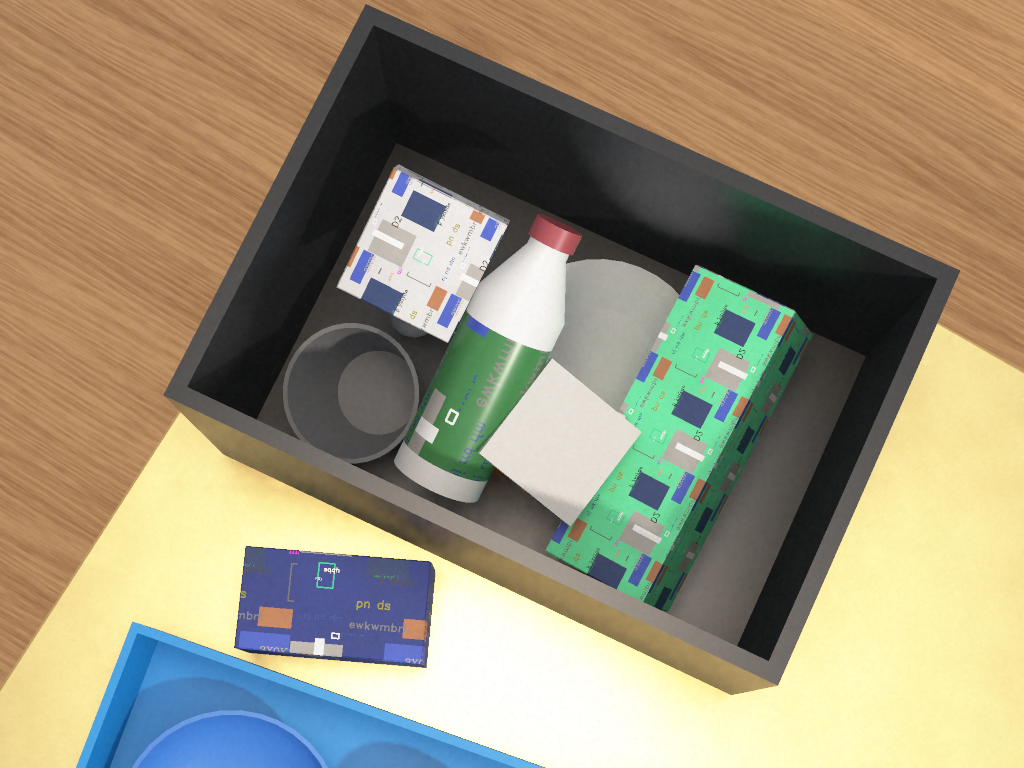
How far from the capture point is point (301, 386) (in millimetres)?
1200

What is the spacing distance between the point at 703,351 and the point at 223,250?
100.0cm

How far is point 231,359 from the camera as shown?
111.1 centimetres

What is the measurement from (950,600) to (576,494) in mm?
292

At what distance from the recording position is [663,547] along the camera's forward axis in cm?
112.0

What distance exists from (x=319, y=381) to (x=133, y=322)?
0.840 meters

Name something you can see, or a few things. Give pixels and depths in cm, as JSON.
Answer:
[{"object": "bottle", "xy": [490, 364], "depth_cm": 109.2}]

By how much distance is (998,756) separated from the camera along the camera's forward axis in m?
1.215

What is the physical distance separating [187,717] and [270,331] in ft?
0.870

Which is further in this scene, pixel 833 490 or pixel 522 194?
pixel 522 194

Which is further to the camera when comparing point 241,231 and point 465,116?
point 241,231

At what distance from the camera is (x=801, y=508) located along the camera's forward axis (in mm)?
1221

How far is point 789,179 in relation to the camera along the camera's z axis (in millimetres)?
2040

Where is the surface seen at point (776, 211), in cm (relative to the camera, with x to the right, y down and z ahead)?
(15.4, -10.0, 106.7)

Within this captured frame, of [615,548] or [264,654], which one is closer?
[615,548]

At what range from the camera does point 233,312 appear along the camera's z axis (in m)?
1.064

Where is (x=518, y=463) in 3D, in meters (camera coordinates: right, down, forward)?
(0.004, 0.048, 1.108)

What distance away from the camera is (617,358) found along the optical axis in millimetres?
1241
